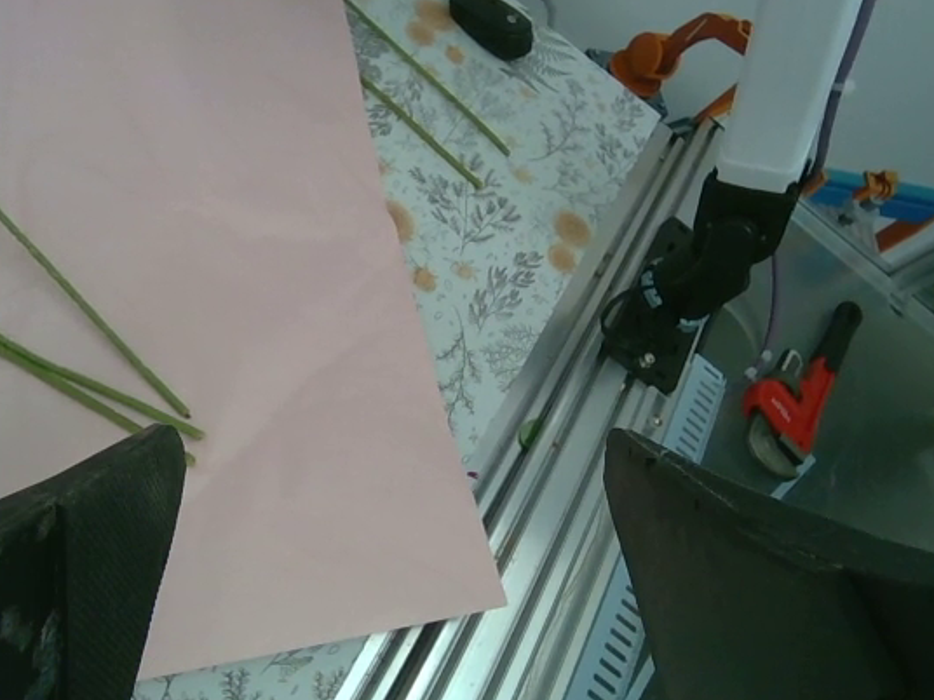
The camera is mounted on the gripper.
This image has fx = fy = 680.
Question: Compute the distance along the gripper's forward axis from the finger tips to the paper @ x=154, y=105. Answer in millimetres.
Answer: ~375 mm.

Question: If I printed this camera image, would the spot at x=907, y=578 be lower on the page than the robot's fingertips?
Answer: Yes.

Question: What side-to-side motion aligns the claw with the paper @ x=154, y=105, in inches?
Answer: Left 6.9 in.

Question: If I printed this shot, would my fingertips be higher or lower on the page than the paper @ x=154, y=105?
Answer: Lower.

